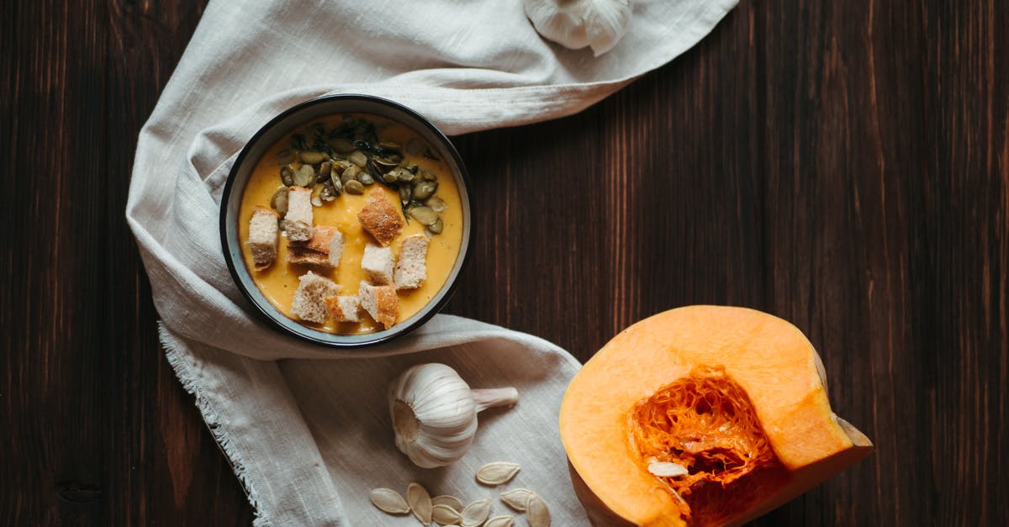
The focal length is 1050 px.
Input: how far is the creamy pumpkin soup @ 350,224 from the point at 46,403 in real life
Report lengths in cm. Leave out the unit.
Output: 21.6
Input: Tell me how far it is between the bowl rim @ 311,331 and the point at 366,142. Report lengths in cm. Leave out the unit.
Output: 11.1
Input: distance camera the halved pumpkin @ 702,421
Report lengths in cm. Leave out the unit.
Output: 57.2
Input: Give me the depth of the point at 164,401. Report lengths in cm. Leave out the unit.
Output: 62.1
